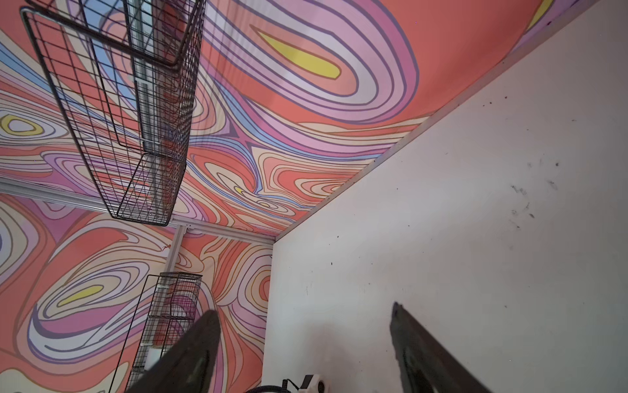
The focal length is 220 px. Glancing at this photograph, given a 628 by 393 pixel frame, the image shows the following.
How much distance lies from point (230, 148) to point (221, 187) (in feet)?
0.614

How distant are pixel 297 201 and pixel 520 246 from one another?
545mm

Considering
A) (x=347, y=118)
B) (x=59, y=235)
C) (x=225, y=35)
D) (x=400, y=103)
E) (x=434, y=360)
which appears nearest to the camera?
(x=434, y=360)

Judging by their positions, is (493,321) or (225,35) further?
(225,35)

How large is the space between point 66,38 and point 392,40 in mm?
502

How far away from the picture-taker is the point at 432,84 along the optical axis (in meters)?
0.363

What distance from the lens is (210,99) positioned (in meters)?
0.423

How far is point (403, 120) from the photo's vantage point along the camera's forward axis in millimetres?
425

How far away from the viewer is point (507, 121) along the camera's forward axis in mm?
281

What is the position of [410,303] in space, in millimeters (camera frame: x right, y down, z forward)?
(168, 155, 338)

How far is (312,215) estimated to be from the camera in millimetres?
735

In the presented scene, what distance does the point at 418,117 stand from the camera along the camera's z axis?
41.7cm

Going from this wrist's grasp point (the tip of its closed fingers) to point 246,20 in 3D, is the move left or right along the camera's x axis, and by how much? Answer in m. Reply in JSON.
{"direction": "left", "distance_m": 0.076}

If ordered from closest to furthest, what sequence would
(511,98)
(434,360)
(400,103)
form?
(434,360), (511,98), (400,103)

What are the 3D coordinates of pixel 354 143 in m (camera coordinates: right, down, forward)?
(0.118, -0.110, 0.490)

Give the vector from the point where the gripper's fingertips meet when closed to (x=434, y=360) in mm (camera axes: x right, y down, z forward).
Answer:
(40, -5, -30)

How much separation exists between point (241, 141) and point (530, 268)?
0.511 m

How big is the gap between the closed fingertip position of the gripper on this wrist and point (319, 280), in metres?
0.510

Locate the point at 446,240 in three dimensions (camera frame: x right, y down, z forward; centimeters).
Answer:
(20.6, 5.9, 31.0)

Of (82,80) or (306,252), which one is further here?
(306,252)

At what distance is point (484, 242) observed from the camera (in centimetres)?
26.9

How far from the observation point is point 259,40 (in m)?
0.331

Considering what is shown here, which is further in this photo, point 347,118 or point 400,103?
point 347,118

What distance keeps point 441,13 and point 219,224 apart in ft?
2.917

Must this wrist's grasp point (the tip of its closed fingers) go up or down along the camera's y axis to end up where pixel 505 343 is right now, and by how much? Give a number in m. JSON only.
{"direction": "down", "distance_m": 0.092}

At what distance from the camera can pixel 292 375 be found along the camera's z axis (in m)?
0.578

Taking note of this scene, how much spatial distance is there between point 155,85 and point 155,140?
14.1 centimetres
